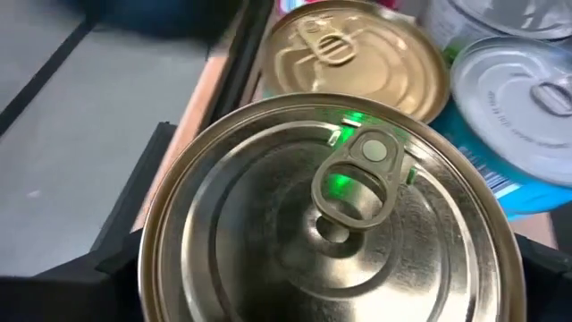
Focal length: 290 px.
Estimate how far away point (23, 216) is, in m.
0.96
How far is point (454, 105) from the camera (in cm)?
12.5
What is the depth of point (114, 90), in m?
1.22
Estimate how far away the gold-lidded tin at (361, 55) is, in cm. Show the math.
True size ≈ 8.2 cm
Edges: (268, 38), (448, 71)
Size in the image = √((448 - 268)² + (71 - 38)²) = 183 px
Depth = focal length × true size / size in the image = 290 × 8.2 / 183 = 13.0 cm
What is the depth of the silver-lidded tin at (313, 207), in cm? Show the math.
True size ≈ 8.7 cm
Edges: (151, 208), (498, 207)
Size in the image = √((498 - 151)² + (208 - 207)²) = 347 px
Depth = focal length × true size / size in the image = 290 × 8.7 / 347 = 7.3 cm
